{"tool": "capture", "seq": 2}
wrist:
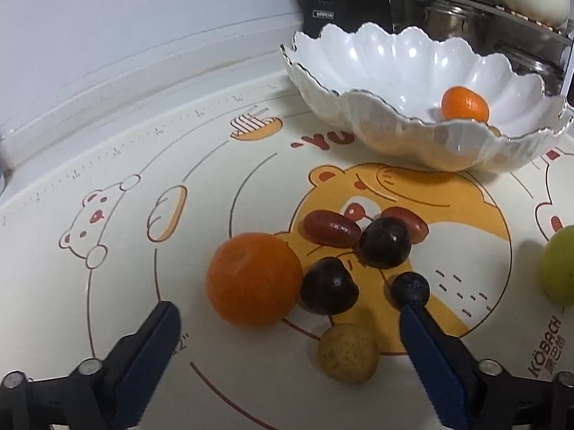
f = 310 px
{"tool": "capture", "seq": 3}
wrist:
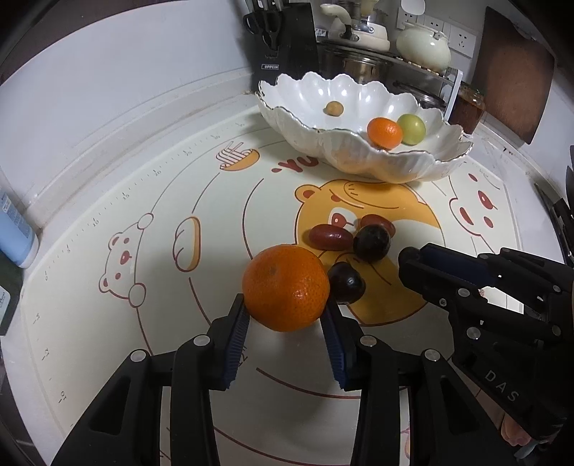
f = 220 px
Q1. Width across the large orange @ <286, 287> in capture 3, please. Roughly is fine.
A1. 4 centimeters

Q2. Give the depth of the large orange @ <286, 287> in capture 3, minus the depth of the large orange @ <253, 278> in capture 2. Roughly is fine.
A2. -3 centimeters

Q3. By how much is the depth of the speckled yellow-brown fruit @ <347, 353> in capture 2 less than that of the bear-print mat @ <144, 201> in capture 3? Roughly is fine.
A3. 9 centimeters

